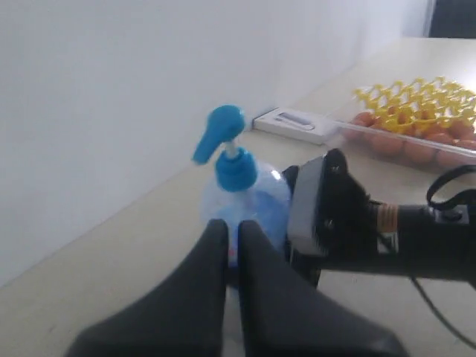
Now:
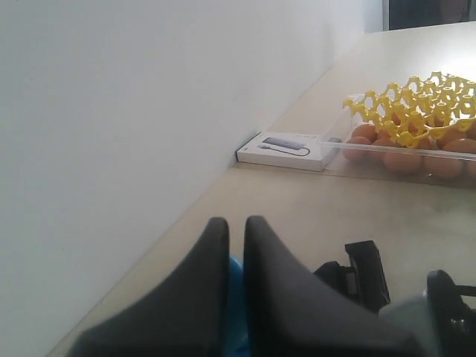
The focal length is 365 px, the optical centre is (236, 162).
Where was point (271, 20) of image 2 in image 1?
[305, 11]
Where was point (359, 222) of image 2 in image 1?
hidden
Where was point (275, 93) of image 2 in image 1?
[298, 76]
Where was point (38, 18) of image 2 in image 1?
out of view
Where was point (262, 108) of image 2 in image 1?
[283, 87]
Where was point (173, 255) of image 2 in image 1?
[188, 185]
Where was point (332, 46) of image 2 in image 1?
[363, 44]
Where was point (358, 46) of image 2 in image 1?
[391, 48]
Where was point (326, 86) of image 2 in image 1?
[349, 79]
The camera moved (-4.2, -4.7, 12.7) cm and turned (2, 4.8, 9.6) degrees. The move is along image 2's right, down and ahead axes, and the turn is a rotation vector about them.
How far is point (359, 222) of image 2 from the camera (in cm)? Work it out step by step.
Same point in image 1: hidden, so can't triangulate
Depth by eye ≈ 49.2 cm
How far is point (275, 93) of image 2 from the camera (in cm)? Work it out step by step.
Same point in image 1: (298, 76)
Lens distortion: small
Corrected for the turn = (298, 76) rotated by (-2, -4.8, -9.6) degrees = (253, 84)
Parallax in x = 253 − 275 = -22 px
Pixels from centre = 253 − 236 = 17 px
Depth = (focal length × move right − pixels from centre × move ahead) ÷ parallax = (365 × (-4.2) − 17 × 12.7) ÷ (-22) = (-1533 − 215.9) ÷ (-22) = -1748.9 ÷ (-22) = 79.5 cm
